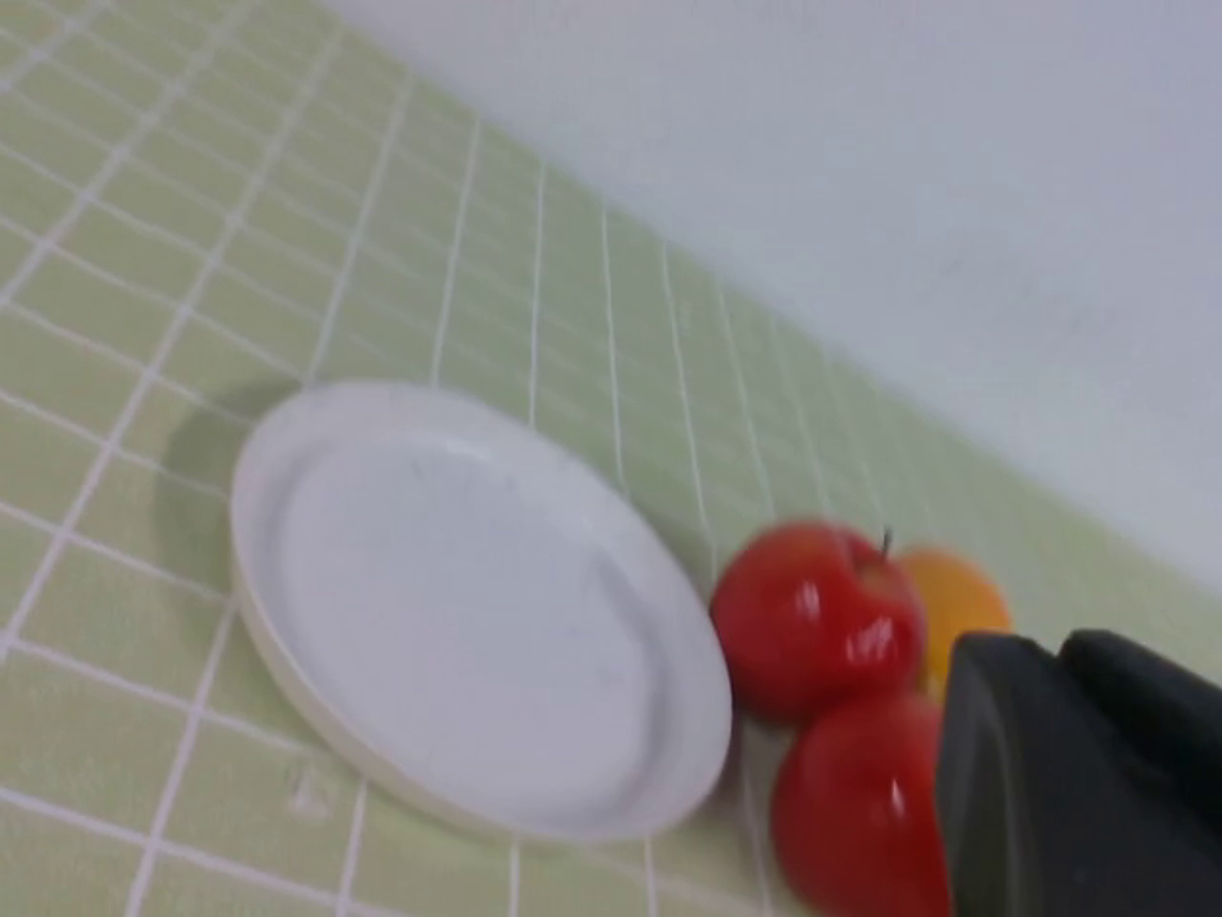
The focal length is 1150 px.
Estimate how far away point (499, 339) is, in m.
0.53
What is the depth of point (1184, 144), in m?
0.74
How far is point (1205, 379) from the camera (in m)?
0.82
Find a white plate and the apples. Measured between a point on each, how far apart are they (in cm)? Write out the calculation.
White plate: pixel (480, 608), depth ~ 38.2 cm
Apples: pixel (816, 619), depth ~ 40.0 cm
Gap in the image plane ~ 11.5 cm
Depth gap = 40.0 - 38.2 = 1.8 cm
Straight-line distance = sqrt(gap in the image plane**2 + depth gap**2) = sqrt(11.5**2 + 1.8**2) = 11.6 cm
